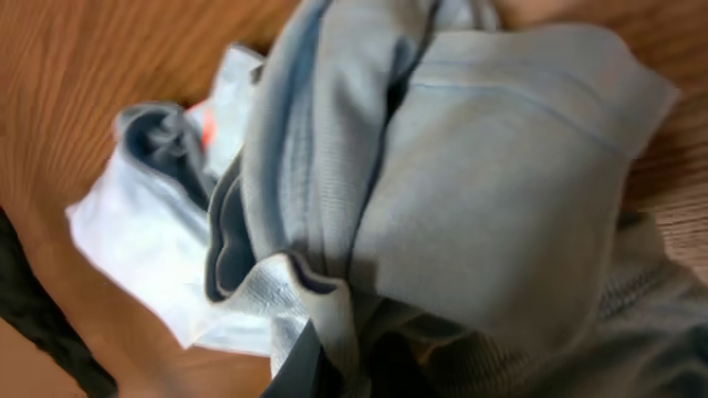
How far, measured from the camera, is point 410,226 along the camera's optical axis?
10.3cm

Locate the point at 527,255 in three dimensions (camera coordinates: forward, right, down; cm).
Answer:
(10.5, 5.2, 1.7)

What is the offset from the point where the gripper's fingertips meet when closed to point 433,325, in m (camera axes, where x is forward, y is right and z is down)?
(0.007, 0.024, 0.002)

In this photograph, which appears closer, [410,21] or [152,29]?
[410,21]

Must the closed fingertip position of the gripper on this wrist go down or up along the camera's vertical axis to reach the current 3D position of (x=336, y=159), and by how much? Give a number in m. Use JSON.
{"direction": "up", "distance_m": 0.047}

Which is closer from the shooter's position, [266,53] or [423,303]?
[423,303]

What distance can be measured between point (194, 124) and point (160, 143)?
28 mm

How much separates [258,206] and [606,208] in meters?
0.113

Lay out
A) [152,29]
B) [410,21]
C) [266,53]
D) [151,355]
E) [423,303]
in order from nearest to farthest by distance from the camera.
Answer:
[423,303], [410,21], [266,53], [152,29], [151,355]

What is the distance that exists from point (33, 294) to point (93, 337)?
13.7 cm

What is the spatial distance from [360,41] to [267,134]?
4.5 cm

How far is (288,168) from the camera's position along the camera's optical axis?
4.80 inches

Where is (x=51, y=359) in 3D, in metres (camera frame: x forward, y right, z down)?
(0.725, -0.610, 0.331)

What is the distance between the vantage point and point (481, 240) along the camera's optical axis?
10.4cm

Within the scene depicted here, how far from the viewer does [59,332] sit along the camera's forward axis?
66.0 centimetres

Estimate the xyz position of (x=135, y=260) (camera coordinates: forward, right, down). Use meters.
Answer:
(0.289, -0.175, 0.051)

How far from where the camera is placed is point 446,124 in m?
0.116

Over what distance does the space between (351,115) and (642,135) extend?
0.094 m

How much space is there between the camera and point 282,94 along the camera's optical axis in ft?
0.407

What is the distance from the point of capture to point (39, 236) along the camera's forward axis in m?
0.482

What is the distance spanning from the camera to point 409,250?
0.102 m

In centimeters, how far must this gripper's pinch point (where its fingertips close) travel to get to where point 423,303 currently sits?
2.1

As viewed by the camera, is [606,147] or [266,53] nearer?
[606,147]

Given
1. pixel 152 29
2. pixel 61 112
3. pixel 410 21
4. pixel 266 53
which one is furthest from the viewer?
pixel 61 112

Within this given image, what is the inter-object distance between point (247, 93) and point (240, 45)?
0.023 meters

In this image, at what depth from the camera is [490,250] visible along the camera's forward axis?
4.07 inches

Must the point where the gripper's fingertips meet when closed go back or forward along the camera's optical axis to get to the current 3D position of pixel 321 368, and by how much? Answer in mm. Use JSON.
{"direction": "back", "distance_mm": 30}
